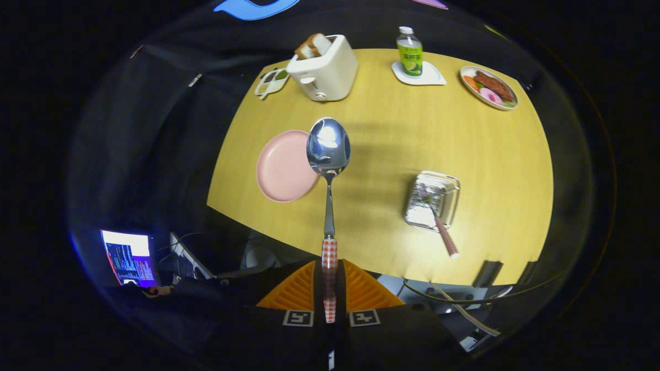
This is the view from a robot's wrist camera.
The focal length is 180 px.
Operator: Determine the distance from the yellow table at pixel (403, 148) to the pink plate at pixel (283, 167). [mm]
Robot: 316 mm
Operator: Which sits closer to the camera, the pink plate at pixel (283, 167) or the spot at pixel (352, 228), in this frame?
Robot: The spot at pixel (352, 228)
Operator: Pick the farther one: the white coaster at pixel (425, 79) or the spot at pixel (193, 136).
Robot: The spot at pixel (193, 136)
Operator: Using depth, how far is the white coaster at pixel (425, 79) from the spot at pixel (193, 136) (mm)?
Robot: 1170 mm
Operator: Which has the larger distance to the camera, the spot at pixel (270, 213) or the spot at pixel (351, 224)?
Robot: The spot at pixel (270, 213)
